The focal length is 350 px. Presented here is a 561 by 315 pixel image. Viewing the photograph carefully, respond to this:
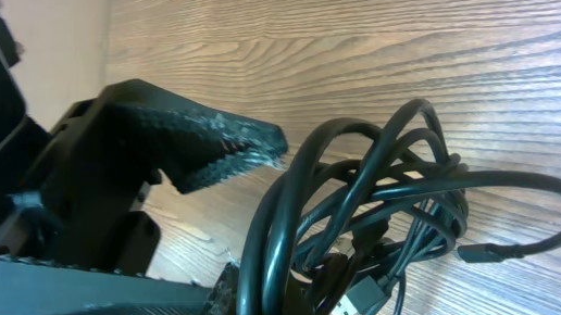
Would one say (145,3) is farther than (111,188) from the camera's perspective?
Yes

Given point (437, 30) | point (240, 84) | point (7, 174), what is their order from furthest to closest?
point (240, 84) > point (437, 30) > point (7, 174)

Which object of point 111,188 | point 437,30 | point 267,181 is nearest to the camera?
point 111,188

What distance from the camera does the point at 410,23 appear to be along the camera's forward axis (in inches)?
12.76

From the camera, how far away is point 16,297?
95 mm

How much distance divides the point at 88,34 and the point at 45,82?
0.467 feet

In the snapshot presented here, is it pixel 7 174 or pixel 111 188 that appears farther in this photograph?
pixel 111 188

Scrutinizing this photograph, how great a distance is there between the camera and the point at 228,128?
0.488 feet

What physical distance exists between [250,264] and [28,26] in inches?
33.10

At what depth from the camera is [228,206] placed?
0.496 meters

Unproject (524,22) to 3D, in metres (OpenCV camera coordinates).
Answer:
(0.182, -0.101, 0.266)

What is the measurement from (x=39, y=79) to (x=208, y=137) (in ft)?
2.455

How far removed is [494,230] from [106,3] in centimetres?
85.9

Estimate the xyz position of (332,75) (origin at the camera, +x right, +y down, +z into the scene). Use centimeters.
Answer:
(5.5, -8.8, 38.0)

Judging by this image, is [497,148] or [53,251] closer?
[53,251]

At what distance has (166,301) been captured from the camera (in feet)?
0.320

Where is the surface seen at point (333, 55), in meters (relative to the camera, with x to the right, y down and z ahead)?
(0.056, -0.109, 0.379)

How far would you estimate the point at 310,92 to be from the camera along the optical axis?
40.0 centimetres

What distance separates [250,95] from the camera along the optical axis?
1.532 ft

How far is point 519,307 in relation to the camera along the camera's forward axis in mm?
269

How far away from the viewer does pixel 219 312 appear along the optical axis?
0.068 metres

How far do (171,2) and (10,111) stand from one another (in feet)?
1.830

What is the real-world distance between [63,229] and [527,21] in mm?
324
